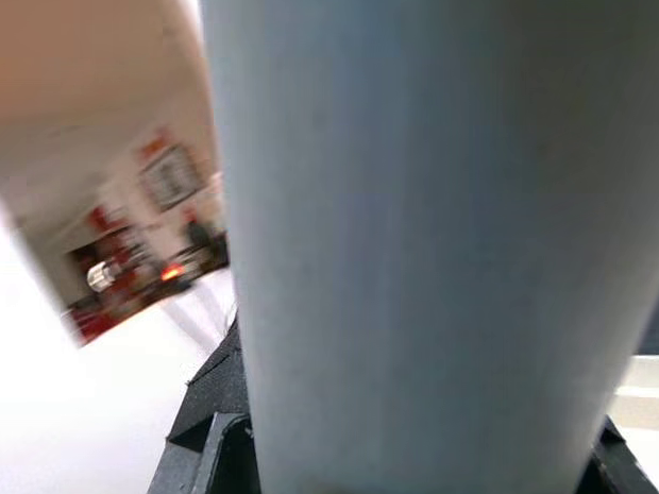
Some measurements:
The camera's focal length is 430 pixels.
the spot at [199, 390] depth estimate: 8 cm
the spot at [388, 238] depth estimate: 5 cm
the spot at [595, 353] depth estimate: 5 cm
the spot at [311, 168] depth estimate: 5 cm
